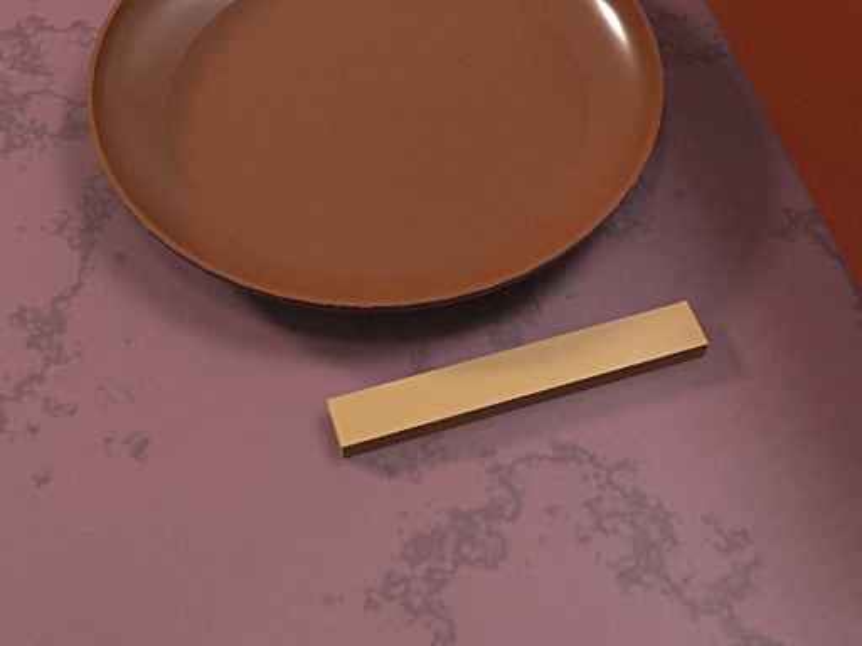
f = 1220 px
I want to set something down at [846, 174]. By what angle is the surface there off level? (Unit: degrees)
90
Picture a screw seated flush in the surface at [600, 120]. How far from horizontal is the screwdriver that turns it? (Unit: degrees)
67
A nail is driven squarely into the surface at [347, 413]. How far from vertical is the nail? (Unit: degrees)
0
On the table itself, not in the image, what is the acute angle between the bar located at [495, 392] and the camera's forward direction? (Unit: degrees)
72
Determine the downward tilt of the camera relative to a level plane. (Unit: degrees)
58
